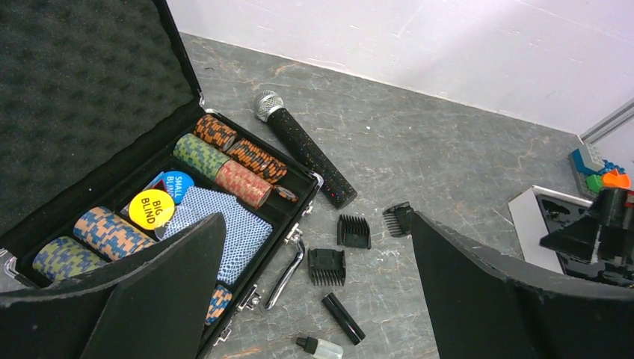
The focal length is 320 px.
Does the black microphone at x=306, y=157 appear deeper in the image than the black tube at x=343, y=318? Yes.
